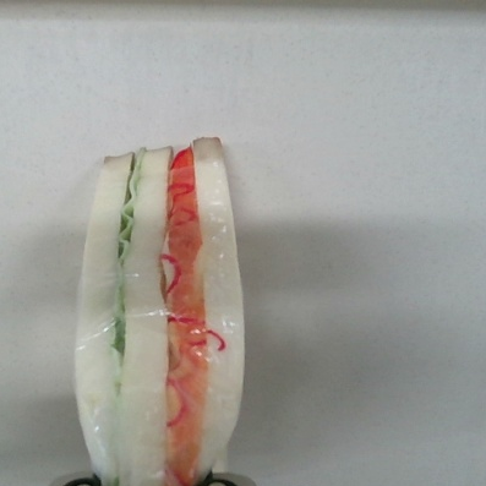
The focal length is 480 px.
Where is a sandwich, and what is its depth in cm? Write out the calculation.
Position in the image: (157, 344)
Edges: (75, 347), (244, 347)
Span in the image = 244 - 75 = 169 px
Real span ~ 4.5 cm
Distance = focal length * real span / span in the image = 480 * 4.5 / 169 = 12.8 cm
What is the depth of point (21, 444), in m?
0.218
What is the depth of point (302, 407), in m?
0.227
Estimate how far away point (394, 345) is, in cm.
22.2
